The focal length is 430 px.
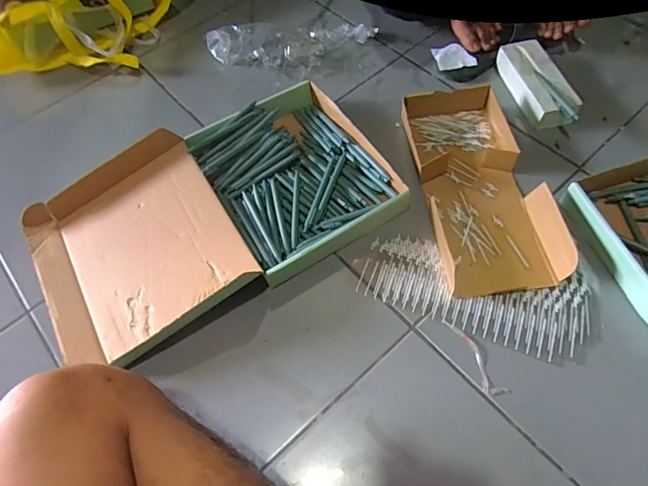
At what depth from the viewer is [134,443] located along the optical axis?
1.250 ft

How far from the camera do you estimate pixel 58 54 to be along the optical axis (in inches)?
35.75

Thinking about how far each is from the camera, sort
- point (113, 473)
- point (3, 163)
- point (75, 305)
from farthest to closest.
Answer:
point (3, 163)
point (75, 305)
point (113, 473)

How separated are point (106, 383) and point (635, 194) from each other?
0.749 m

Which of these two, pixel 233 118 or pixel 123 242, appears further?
pixel 233 118

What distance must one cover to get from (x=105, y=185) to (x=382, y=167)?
1.496 ft

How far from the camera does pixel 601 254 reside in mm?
621

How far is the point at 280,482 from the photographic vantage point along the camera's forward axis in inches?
20.44

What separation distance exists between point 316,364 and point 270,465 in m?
0.134

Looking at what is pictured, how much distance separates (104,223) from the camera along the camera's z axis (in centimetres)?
69.1

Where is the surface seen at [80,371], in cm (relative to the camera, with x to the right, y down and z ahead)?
(-22.3, 11.8, 39.2)

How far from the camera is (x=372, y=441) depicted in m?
0.533

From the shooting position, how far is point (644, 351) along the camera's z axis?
0.562m

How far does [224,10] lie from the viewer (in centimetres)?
101.8

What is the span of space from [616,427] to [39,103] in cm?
114.7

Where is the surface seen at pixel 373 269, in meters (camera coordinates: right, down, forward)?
(0.074, 0.040, 0.641)

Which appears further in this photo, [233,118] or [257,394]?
[233,118]

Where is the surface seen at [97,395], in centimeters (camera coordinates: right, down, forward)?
(-20.3, 13.6, 38.4)

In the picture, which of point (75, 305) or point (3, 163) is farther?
point (3, 163)

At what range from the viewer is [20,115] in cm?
87.7

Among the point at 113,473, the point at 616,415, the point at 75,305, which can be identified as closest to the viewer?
the point at 113,473

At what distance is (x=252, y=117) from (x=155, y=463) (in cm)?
54.2

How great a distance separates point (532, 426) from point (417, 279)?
235mm
